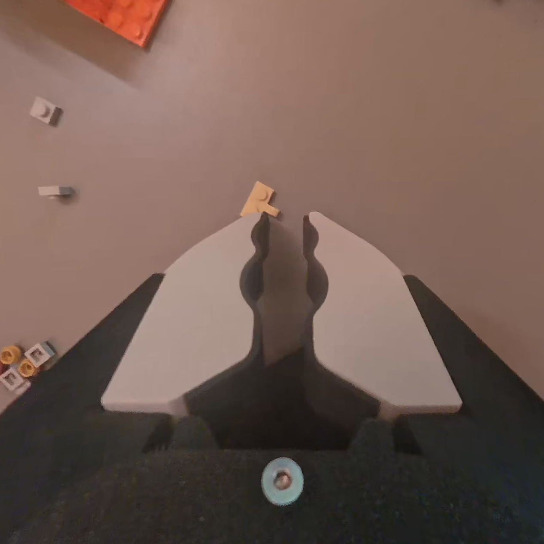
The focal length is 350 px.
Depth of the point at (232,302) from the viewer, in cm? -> Around 8.6 centimetres
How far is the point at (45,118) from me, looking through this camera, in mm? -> Around 139 millimetres
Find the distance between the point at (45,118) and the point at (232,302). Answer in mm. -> Around 119 millimetres
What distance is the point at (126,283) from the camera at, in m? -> Around 0.156 metres
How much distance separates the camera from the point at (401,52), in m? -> Around 0.132 metres
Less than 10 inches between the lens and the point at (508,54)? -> Yes
